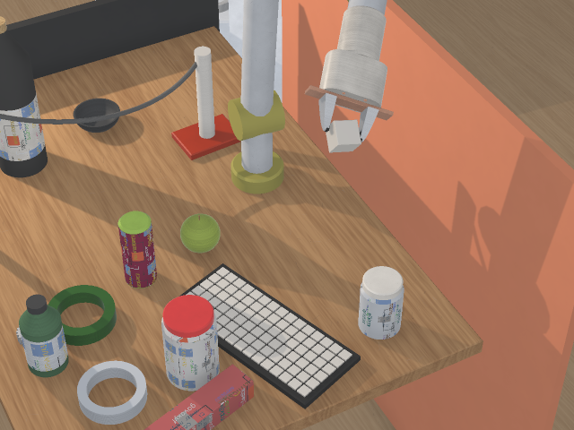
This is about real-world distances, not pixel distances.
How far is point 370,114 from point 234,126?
426mm

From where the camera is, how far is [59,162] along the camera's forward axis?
2252mm

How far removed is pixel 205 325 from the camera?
69.94 inches

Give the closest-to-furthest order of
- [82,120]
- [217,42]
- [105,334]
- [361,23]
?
[361,23] → [105,334] → [82,120] → [217,42]

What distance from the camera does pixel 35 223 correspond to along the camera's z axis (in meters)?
2.133

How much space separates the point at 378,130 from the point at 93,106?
561 mm

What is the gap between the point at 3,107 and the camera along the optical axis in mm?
2110

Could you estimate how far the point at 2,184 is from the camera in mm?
2207

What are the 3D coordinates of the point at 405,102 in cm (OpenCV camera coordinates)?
(22.3, -21.1, 228.2)

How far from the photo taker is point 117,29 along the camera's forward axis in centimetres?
245.9

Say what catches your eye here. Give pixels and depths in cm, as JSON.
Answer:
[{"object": "bowl", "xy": [97, 109], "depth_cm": 234.8}, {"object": "can", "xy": [137, 249], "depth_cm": 195.1}]

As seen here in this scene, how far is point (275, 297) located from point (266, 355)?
0.456 feet

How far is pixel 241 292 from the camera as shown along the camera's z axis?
1.989 meters

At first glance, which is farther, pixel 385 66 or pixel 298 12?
pixel 298 12

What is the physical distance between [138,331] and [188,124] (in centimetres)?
53.1

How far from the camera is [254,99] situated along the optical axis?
2055mm

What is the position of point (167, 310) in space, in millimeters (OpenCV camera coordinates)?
(-177, 141, 1797)

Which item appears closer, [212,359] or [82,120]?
[212,359]
